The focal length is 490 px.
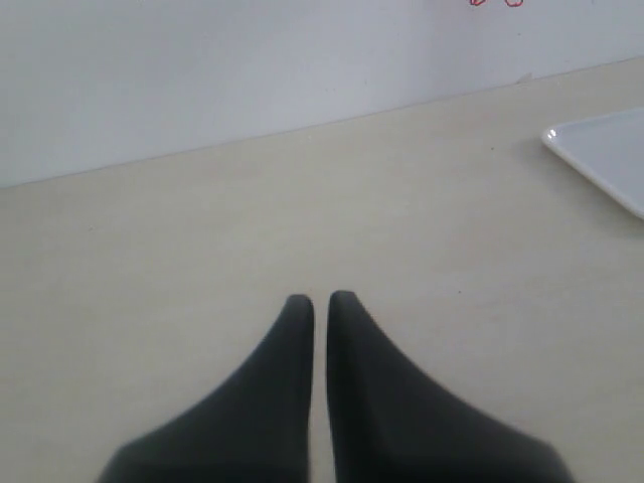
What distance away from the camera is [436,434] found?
6.1cm

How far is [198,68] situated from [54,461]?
453mm

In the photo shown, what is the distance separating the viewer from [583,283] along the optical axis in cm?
36.6

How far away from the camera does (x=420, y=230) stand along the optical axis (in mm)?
451

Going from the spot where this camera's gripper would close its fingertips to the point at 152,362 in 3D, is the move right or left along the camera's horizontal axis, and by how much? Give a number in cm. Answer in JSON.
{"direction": "left", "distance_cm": 12.7}

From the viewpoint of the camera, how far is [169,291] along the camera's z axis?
1.442ft

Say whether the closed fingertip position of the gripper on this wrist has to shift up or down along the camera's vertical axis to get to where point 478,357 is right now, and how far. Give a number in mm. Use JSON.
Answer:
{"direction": "down", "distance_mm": 59}

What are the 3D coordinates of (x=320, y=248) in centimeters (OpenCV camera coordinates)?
(0.0, 2.7, 45.5)

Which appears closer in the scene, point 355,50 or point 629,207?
point 629,207

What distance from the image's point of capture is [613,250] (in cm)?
39.0

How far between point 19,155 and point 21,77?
0.101m

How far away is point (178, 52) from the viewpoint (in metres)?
0.603

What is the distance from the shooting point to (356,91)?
66.5 centimetres

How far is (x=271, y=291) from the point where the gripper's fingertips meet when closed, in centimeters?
30.1

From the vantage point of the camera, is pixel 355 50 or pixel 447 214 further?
pixel 355 50

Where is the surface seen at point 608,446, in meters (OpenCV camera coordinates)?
(0.152, 0.120, 0.264)

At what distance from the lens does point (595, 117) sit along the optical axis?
57.1cm

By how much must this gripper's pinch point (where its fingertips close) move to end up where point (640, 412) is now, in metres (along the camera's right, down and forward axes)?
(0.176, 0.075, 0.157)

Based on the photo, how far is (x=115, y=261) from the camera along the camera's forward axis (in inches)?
19.32

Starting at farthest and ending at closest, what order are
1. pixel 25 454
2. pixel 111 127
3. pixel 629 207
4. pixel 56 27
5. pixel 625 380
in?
pixel 111 127 → pixel 56 27 → pixel 629 207 → pixel 25 454 → pixel 625 380

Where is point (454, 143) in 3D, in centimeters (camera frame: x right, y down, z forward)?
(15.8, -8.9, 58.4)

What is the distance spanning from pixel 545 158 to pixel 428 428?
0.515 m

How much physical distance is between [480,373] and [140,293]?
0.961ft

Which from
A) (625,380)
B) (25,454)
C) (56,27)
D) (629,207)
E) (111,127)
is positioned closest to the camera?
(625,380)

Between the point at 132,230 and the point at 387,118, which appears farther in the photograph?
the point at 387,118

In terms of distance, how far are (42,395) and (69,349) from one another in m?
0.042

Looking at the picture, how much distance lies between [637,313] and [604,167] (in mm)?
190
